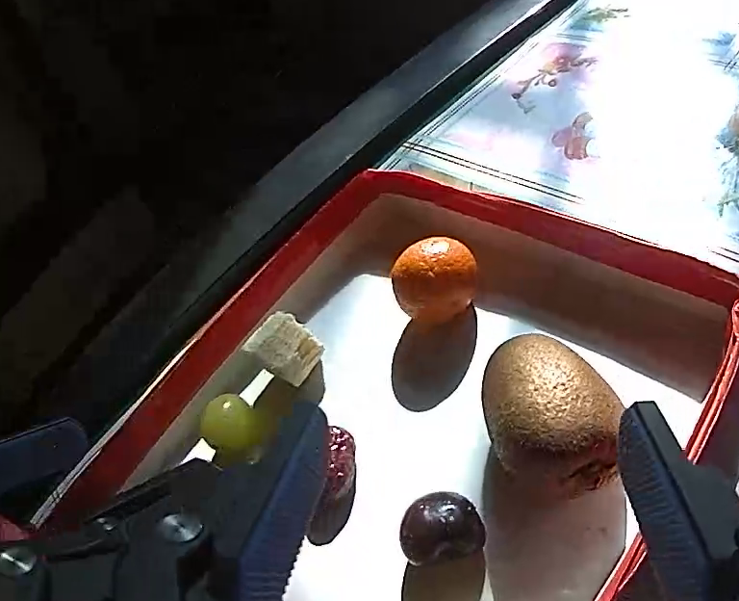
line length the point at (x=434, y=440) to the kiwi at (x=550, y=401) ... 0.068 m
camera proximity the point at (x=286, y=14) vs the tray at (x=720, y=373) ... The tray at (x=720, y=373)
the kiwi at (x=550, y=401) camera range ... 0.166 m
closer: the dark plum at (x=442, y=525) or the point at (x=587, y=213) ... The dark plum at (x=442, y=525)
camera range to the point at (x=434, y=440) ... 0.223 m
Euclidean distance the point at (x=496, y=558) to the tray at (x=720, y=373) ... 0.096 m
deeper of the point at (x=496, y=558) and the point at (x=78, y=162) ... The point at (x=78, y=162)
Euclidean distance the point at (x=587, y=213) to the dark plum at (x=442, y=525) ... 0.168 m
